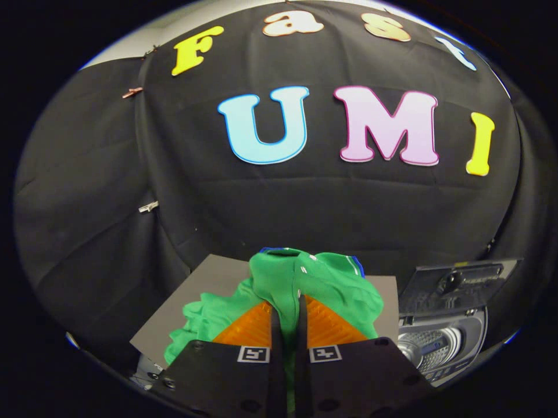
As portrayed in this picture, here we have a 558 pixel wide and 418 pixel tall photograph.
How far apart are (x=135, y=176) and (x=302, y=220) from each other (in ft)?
2.757

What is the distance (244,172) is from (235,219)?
259 mm

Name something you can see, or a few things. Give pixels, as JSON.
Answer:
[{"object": "crumpled green fabric garment", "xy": [316, 284]}, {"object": "small grey washing machine", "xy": [441, 342]}, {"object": "flat grey board", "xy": [217, 276]}]

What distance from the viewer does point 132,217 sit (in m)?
0.724

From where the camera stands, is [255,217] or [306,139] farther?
[255,217]

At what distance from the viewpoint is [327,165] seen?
0.615m

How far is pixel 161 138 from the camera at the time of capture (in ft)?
2.328

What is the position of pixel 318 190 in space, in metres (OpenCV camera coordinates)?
(0.144, -0.079, 0.666)

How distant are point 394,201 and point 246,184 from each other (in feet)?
1.901

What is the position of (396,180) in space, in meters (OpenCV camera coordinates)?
(0.412, -0.120, 0.563)

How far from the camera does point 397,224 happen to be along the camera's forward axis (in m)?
0.640

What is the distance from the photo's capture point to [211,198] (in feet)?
2.655

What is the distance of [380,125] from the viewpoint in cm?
49.1

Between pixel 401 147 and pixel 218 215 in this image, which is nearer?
pixel 401 147

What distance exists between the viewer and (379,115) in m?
0.476

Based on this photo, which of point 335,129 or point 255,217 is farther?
point 255,217

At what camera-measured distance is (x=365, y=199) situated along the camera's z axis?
2.076 feet

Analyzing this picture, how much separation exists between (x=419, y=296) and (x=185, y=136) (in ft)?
5.097
